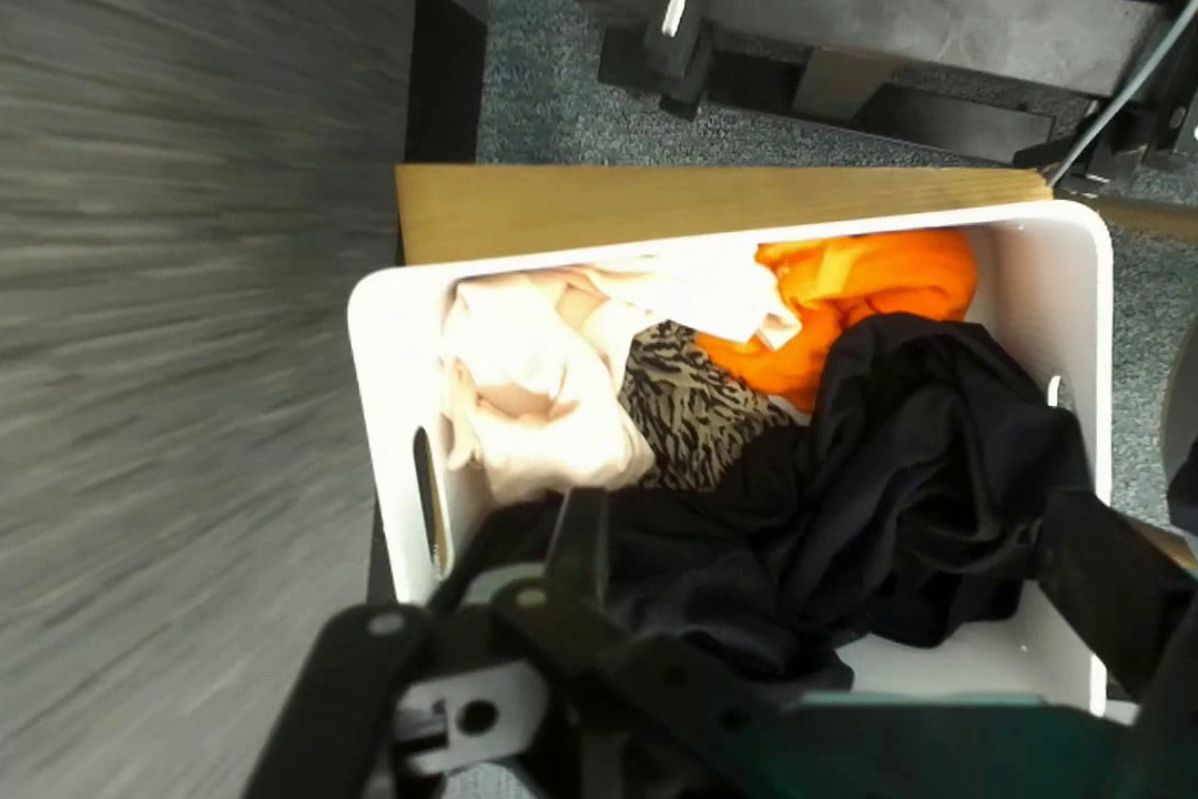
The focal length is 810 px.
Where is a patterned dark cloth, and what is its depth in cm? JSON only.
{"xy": [698, 414], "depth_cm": 52.3}
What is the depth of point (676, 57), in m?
0.366
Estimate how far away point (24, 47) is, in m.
0.468
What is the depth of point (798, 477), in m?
0.524
